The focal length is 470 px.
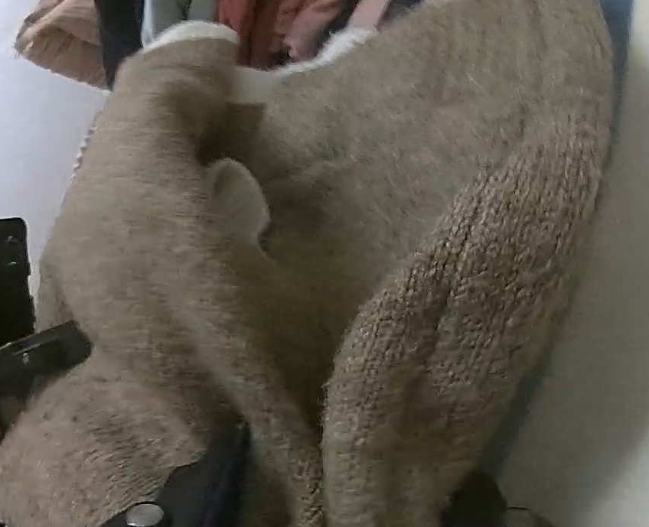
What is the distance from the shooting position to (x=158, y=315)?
0.12m

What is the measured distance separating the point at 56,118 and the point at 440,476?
2.59 meters

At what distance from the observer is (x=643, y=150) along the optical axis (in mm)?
110

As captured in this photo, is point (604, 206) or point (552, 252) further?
point (604, 206)

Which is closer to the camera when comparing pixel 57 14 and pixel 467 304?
pixel 467 304

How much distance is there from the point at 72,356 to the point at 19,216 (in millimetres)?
2412

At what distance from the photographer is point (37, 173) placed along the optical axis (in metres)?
2.07

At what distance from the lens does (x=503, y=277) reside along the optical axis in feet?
0.28

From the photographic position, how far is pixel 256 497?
8.9cm

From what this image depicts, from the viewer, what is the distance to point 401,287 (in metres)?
0.09

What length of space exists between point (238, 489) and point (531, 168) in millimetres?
89

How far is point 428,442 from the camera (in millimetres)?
85

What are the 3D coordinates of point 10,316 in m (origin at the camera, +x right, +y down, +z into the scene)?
(-0.197, 0.028, 0.248)

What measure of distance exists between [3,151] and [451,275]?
2.56 metres

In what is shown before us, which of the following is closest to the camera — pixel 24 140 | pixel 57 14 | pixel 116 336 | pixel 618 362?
pixel 618 362

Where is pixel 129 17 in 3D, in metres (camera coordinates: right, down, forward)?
(-0.177, -0.231, 0.368)

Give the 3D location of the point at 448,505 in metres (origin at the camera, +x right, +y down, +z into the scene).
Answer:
(0.024, 0.046, 0.080)

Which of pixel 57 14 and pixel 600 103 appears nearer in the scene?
pixel 600 103

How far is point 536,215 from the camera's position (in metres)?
0.09

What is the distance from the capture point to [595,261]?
4.51 inches

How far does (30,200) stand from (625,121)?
2536mm

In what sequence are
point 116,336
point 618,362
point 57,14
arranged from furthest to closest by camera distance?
point 57,14, point 116,336, point 618,362

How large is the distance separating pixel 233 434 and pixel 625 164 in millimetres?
127
